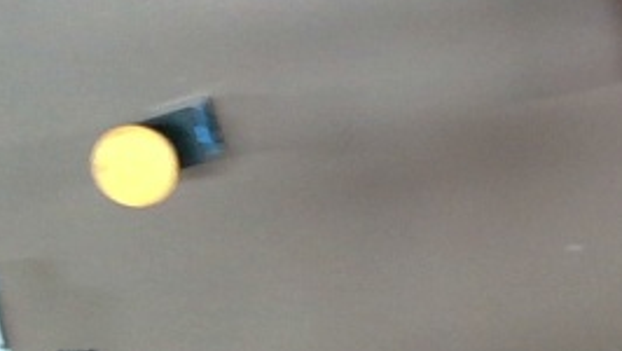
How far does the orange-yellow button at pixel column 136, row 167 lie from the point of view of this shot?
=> 0.421 meters.
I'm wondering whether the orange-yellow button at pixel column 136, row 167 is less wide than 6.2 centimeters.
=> Yes.
